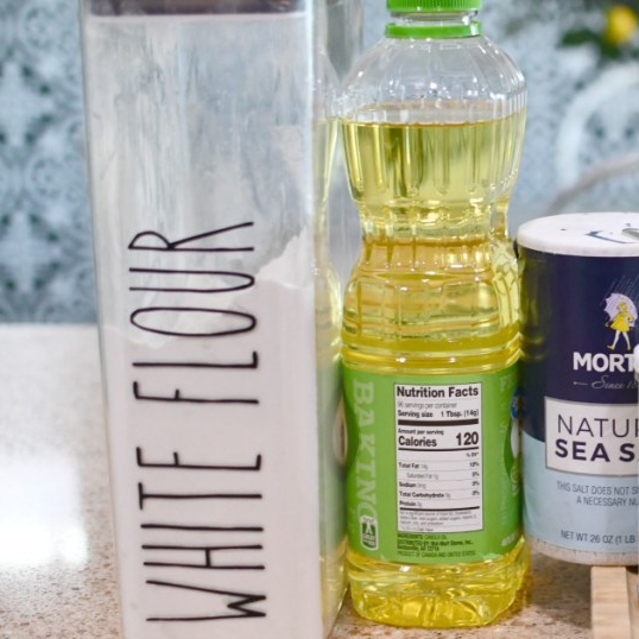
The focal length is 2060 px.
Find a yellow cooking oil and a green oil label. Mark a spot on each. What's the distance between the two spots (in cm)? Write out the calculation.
Yellow cooking oil: at (435, 372), depth ≈ 80.3 cm
Green oil label: at (434, 464), depth ≈ 81.1 cm
Difference in the image plane ≈ 3.7 cm
Depth difference = 81.1 - 80.3 = 0.8 cm
Total distance = sqrt(difference in the image plane^2 + depth difference^2) = sqrt(3.7^2 + 0.8^2) = 3.8 cm
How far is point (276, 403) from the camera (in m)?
0.77
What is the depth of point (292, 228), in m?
0.76
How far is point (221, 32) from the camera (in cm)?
74.0
